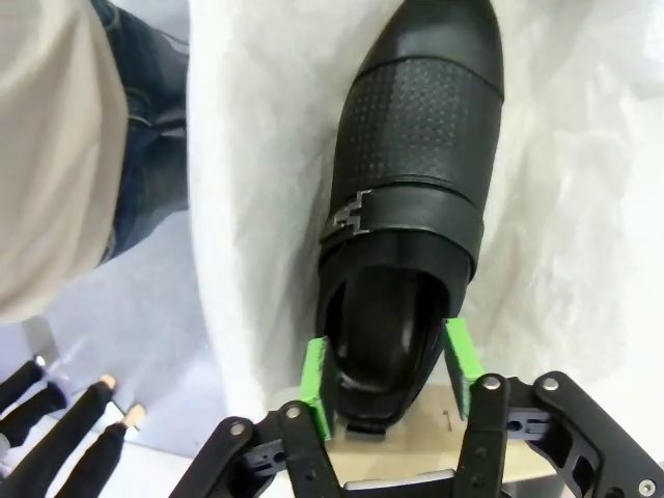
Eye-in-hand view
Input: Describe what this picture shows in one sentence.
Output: A gripper with green-padded fingers is positioned around the heel of a black shoe on a white covered surface, with part of a person visible at the left.
Input: Estimate the distance from the camera to point (79, 101). In millimetres, please. Tell me briefly.
Output: Depth: 245 mm.
Input: Depth to point (546, 159), please. In millimetres, please. Answer in a sentence.
Output: That's 218 mm.
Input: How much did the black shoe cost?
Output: The photo can't show what the shoe cost.
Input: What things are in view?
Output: A black shoe, a gripper with green pads, a white covering, part of a person in beige and dark blue clothing, and some black rod-like objects with tan tips.
Input: Need depth of the shiny black leather dress shoe at (415, 134) from the camera. In millimetres, please. Answer in a sentence.
Output: I'd say 160 mm.
